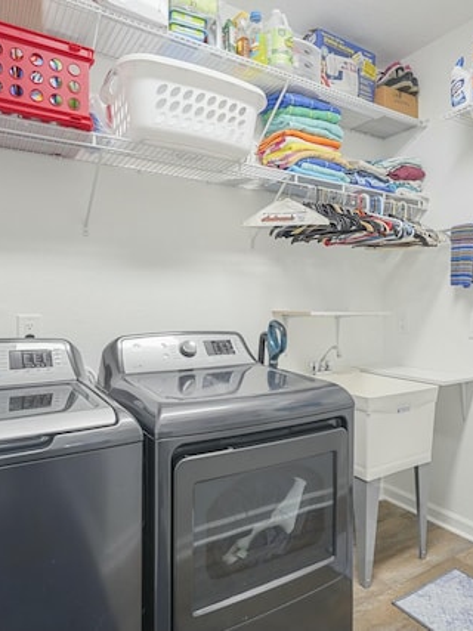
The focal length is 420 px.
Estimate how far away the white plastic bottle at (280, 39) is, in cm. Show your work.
Edge pixels: (279, 9), (279, 68)
True size ≈ 25.9 cm
Apparent size = 68 - 9 = 59 px
Distance from the camera = focal length · true size / apparent size = 420 · 25.9 / 59 = 184.4 cm
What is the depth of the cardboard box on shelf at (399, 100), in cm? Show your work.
Edge pixels: (374, 93), (418, 108)
True size ≈ 27.1 cm
Apparent size = √((418 - 374)² + (108 - 93)²) = 46 px
Distance from the camera = focal length · true size / apparent size = 420 · 27.1 / 46 = 247.4 cm
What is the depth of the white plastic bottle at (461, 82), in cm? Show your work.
Edge pixels: (461, 56), (461, 107)
True size ≈ 24.2 cm
Apparent size = 107 - 56 = 51 px
Distance from the camera = focal length · true size / apparent size = 420 · 24.2 / 51 = 199.3 cm
